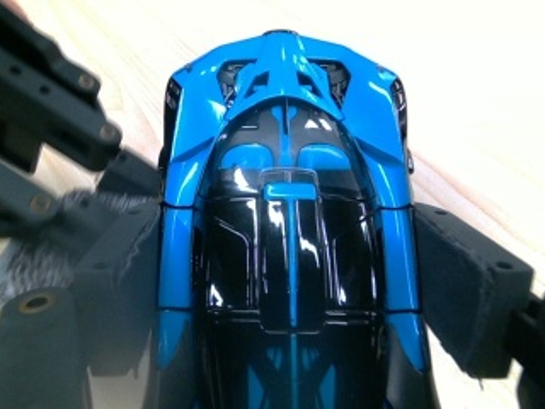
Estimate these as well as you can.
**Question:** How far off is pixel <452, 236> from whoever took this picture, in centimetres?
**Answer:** 7.7 cm

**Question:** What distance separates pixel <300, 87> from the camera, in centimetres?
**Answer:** 9.0 cm

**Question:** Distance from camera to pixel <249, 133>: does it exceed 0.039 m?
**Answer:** Yes

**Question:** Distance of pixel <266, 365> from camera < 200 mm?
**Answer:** Yes

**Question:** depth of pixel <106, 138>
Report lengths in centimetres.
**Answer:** 12.2 cm

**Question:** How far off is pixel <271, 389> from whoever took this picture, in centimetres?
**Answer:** 7.7 cm

